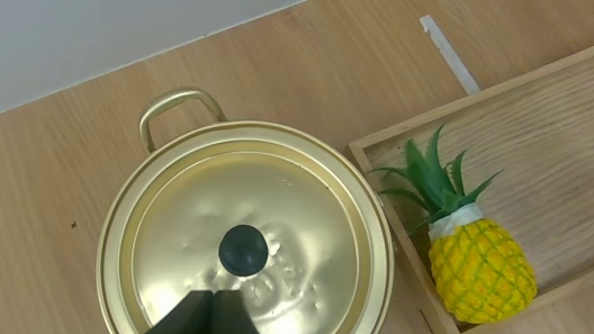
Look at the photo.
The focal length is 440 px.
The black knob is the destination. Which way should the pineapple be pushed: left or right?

left

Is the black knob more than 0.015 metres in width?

yes

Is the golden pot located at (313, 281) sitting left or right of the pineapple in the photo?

left

